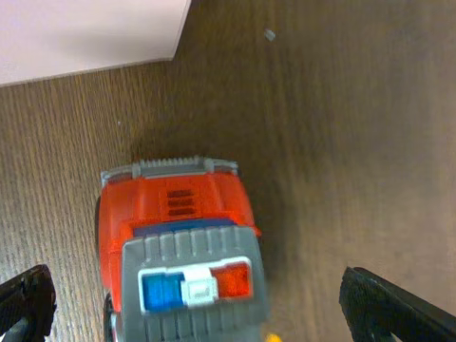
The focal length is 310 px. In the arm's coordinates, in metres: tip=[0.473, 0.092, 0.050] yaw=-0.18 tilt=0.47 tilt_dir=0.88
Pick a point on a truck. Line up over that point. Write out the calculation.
Truck: pixel (180, 262)
Spot straight below the gripper: (199, 283)
Gap right in the image ≈ -0.008 m
Gap up in the image ≈ 0.010 m
Image right, in the arm's axes = (cos(yaw), sin(yaw)) = (cos(-0.18), sin(-0.18)) = (0.984, -0.179)
Image up, in the arm's axes = (-sin(yaw), cos(yaw)) = (0.179, 0.984)
Move = gap right * image right + gap up * image up = -0.008 * (0.984, -0.179) + 0.010 * (0.179, 0.984) = (-0.006, 0.011) m
Target = tip + move = (0.473, 0.092) + (-0.006, 0.011) = (0.467, 0.103) m
Length of the move = sqrt((-0.006)^2 + 0.011^2) = 0.013 m
Lined up before moving (within 0.02 m)? 0.013 < 0.02, so yes
